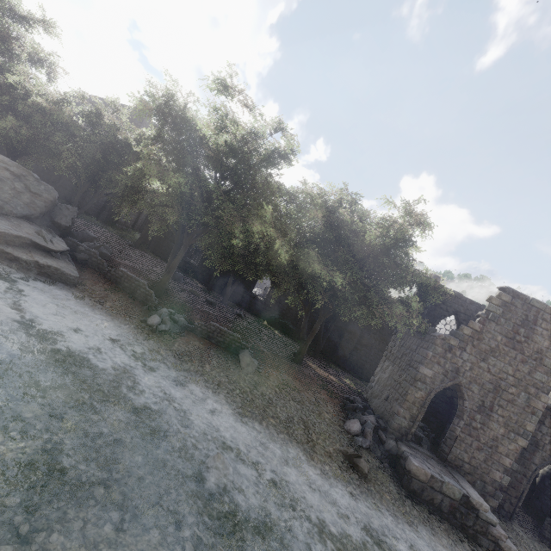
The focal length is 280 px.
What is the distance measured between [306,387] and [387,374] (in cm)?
629

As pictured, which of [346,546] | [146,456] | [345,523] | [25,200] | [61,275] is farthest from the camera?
[25,200]

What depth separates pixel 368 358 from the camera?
28.3m

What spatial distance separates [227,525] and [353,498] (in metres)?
5.42

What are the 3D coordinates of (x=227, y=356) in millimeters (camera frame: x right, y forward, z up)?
(-2409, 13891, -4102)

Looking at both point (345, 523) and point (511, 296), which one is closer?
point (345, 523)

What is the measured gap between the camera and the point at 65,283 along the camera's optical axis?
40.8ft

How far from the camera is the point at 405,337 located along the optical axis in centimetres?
1834

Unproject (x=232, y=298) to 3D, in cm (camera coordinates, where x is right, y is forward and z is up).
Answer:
(-467, 2961, -245)

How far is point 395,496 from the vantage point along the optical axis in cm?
1143

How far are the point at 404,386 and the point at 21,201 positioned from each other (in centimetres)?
2214

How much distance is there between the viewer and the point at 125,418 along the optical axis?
815 centimetres

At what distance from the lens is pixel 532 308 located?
1435 cm

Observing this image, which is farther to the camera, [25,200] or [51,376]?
[25,200]

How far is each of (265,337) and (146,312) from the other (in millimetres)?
8967

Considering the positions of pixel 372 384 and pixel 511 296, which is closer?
pixel 511 296

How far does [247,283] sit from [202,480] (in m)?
22.5

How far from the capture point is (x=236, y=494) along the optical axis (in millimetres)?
7816

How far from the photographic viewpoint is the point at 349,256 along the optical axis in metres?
15.0

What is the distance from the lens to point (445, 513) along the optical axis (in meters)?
11.9

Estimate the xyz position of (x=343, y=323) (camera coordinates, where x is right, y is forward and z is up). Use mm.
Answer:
(7104, 28594, -4959)

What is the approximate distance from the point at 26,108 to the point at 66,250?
836 cm

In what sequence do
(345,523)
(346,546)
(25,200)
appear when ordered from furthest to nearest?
1. (25,200)
2. (345,523)
3. (346,546)
